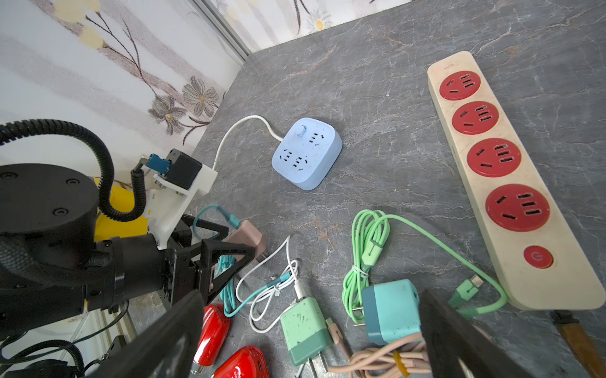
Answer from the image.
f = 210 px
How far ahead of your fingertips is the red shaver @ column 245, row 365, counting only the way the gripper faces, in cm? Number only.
6.3

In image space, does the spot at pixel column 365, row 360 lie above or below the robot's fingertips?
below

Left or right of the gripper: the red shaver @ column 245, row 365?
left

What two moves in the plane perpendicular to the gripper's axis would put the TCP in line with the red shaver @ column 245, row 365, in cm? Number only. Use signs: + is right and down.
(-7.0, 18.5)

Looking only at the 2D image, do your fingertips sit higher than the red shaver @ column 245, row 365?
yes

